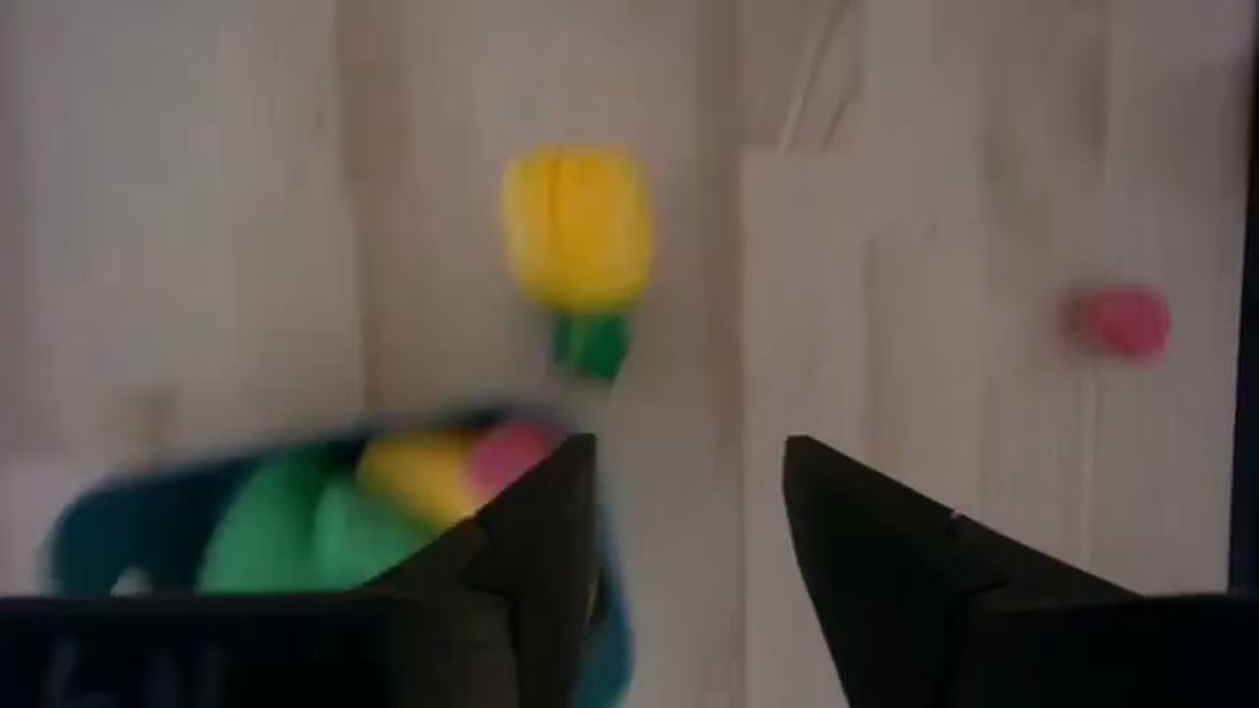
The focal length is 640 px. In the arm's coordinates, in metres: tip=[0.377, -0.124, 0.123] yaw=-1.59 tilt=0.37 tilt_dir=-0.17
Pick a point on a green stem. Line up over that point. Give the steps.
Green stem: pixel (591, 347)
Spot straight below the gripper: (642, 416)
Error right in the picture ≈ -0.019 m
Error up in the picture ≈ 0.026 m
Picture right, in the arm's axes = (cos(yaw), sin(yaw)) = (cos(-1.59), sin(-1.59)) = (-0.019, -1.000)
Picture up, in the arm's axes = (-sin(yaw), cos(yaw)) = (1.000, -0.019)
Move = error right × picture right + error up × picture up = -0.019 × (-0.019, -1.000) + 0.026 × (1.000, -0.019) = (0.026, 0.019) m
Goal = tip + move = (0.377, -0.124) + (0.026, 0.019) = (0.403, -0.105) m
Distance to move = √(0.026² + 0.019²) = 0.032 m
Lined up already (within 0.02 m)? 0.032 ≥ 0.02, so no
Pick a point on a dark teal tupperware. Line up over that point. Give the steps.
Dark teal tupperware: pixel (119, 541)
Spot straight below the gripper: (642, 416)
Error right in the picture ≈ -0.157 m
Error up in the picture ≈ -0.031 m
Picture right, in the arm's axes = (cos(yaw), sin(yaw)) = (cos(-1.59), sin(-1.59)) = (-0.019, -1.000)
Picture up, in the arm's axes = (-sin(yaw), cos(yaw)) = (1.000, -0.019)
Move = error right × picture right + error up × picture up = -0.157 × (-0.019, -1.000) + (-0.031) × (1.000, -0.019) = (-0.028, 0.158) m
Goal = tip + move = (0.377, -0.124) + (-0.028, 0.158) = (0.349, 0.034) m
Distance to move = √((-0.028)² + 0.158²) = 0.160 m
Lined up already (within 0.02 m)? 0.160 ≥ 0.02, so no
